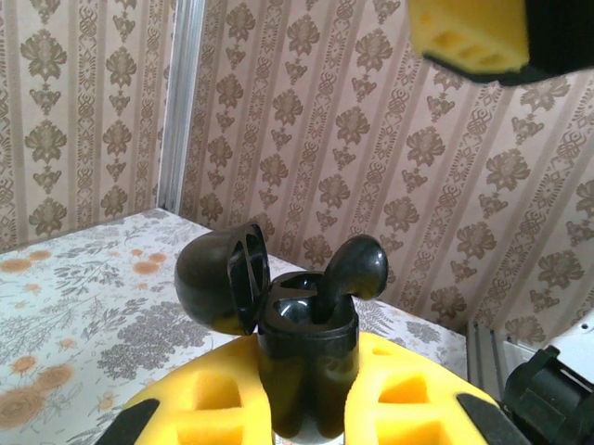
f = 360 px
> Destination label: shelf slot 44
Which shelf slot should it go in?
Slot 44
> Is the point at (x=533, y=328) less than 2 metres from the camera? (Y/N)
Y.
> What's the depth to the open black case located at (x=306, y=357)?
0.076 metres.
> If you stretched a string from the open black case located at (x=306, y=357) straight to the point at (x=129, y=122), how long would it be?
0.781 metres.
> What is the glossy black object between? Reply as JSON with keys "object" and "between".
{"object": "glossy black object", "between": "yellow gripper fingers"}
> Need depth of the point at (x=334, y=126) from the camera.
0.706 metres.
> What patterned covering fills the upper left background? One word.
Wallpaper
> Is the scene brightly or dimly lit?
Brightly lit
